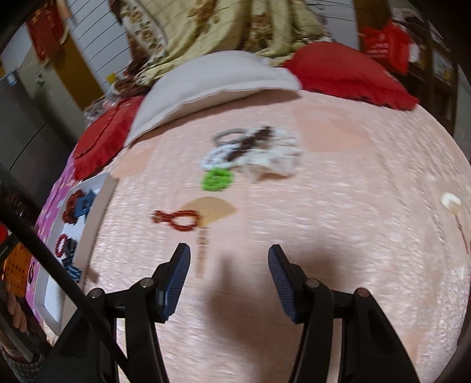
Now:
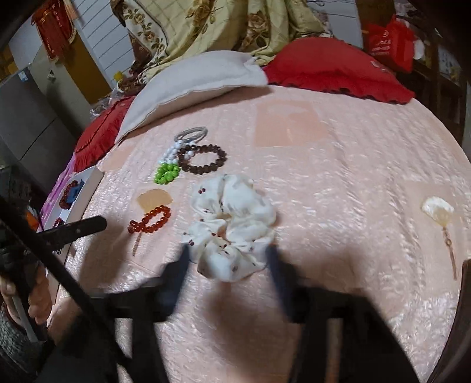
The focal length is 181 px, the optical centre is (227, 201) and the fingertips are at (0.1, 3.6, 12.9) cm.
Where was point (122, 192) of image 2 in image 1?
[154, 201]
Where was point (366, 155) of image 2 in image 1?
[399, 160]
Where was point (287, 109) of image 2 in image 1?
[323, 115]
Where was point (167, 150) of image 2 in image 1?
[207, 153]
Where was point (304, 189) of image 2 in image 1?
[365, 192]
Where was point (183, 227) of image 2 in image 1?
[265, 238]
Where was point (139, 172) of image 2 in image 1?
[173, 178]
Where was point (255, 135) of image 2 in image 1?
[304, 140]
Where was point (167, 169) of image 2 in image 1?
[217, 174]
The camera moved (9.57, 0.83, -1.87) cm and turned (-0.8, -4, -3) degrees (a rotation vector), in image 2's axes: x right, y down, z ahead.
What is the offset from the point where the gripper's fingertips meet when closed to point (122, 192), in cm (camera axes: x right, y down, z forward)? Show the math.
In image 1: (154, 201)
Lens distortion: too large to triangulate
Depth by eye ~ 28.5 cm
Right of the camera ~ -18.8 cm
Down from the camera ~ -1.6 cm
From the fingertips = (right, down, depth) - fingertips = (-18.8, -1.6, 28.5) - (0.1, 3.6, 12.9) = (-18.9, -5.2, 15.6) cm
Is that point where the fingertips would close? no
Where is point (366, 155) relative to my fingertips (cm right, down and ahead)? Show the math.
In image 1: (399, 160)
Lens distortion: too large to triangulate
Depth by eye ~ 16.8 cm
Right of the camera ~ 17.2 cm
Down from the camera ~ -5.7 cm
From the fingertips = (right, down, depth) - fingertips = (17.2, -5.7, 16.8) - (0.1, 3.6, 12.9) = (17.1, -9.3, 3.9) cm
Is that point where the fingertips would close? no
